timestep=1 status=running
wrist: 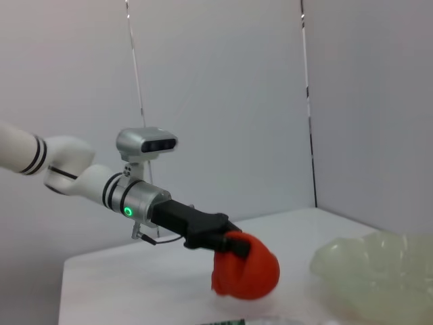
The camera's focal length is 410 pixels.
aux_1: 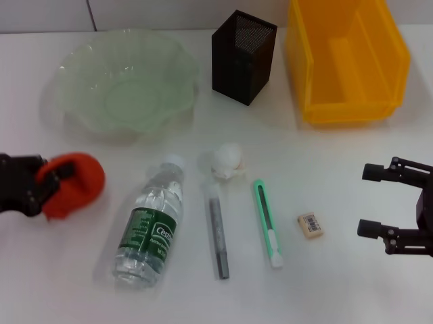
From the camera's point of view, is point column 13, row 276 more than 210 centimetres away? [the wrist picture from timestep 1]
no
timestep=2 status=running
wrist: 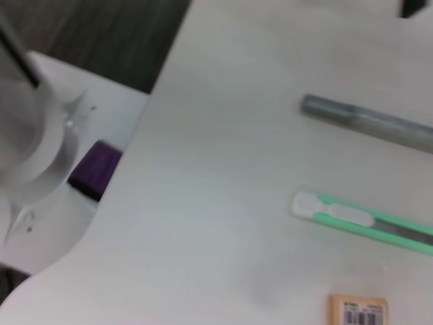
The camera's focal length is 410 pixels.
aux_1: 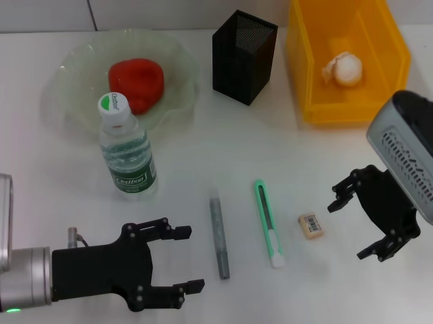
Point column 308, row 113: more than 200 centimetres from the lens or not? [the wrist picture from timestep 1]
no
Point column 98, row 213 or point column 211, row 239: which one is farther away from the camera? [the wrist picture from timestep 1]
point column 98, row 213
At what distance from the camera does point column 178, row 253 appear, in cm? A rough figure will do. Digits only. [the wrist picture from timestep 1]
80
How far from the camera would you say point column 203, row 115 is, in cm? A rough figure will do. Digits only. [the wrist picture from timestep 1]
93
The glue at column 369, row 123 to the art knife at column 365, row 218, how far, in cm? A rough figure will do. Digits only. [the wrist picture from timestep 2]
6
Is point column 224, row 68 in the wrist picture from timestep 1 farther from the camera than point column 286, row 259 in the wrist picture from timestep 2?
yes
